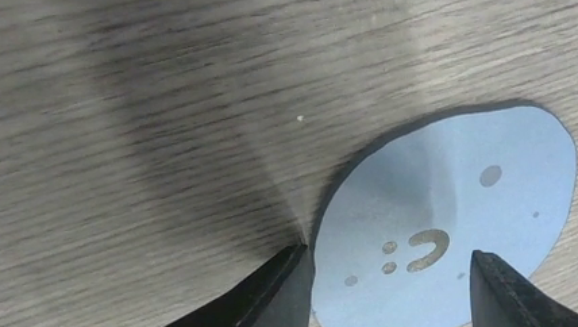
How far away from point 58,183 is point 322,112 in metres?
0.06

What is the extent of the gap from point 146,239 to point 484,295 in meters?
0.07

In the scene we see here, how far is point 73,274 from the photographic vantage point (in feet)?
0.45

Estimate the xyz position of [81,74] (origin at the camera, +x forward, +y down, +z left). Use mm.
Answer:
(115, -16, 37)

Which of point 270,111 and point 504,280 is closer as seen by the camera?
point 504,280

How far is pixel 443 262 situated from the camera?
0.548 feet

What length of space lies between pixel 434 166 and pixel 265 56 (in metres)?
0.05

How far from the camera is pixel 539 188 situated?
16.1 centimetres

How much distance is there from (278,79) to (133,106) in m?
0.03

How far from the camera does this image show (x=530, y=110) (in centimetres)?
14.4

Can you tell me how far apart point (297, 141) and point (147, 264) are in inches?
1.76

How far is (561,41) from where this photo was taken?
13.8cm

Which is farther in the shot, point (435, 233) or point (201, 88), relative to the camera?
point (435, 233)

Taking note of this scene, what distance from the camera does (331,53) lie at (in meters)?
0.12

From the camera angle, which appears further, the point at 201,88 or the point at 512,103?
the point at 512,103

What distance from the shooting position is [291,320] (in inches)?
4.73

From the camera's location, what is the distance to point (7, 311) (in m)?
0.14

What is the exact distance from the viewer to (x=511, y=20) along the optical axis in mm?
131

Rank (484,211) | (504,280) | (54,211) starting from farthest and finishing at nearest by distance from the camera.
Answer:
(484,211) → (54,211) → (504,280)

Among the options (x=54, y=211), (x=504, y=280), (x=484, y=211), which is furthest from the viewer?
(x=484, y=211)

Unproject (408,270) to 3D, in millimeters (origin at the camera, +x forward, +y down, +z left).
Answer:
(165, 31, -35)

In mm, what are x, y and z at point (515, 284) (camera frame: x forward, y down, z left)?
(104, 23, -43)

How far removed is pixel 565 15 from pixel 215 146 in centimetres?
8.9
